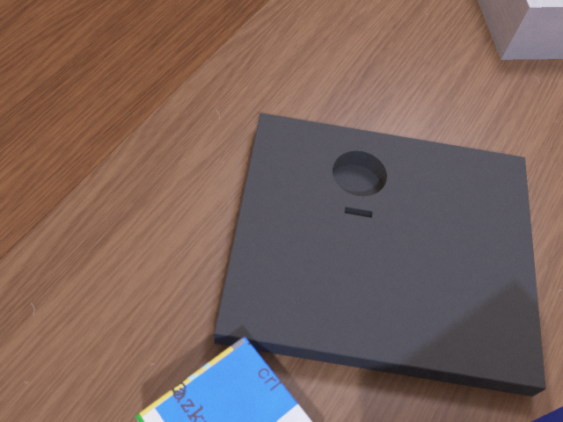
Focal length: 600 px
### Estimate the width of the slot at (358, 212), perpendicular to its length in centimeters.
roughly 0.5 centimetres

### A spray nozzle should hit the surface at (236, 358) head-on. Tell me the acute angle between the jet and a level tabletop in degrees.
roughly 90 deg

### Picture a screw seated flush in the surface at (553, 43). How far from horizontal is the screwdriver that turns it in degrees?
roughly 0 deg

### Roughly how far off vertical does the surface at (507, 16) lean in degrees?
roughly 0 deg

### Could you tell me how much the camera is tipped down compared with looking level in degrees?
roughly 58 deg

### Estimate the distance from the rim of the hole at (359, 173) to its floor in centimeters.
roughly 1.6 centimetres

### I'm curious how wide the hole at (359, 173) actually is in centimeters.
roughly 3.6 centimetres

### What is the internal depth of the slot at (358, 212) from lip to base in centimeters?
roughly 0.6 centimetres

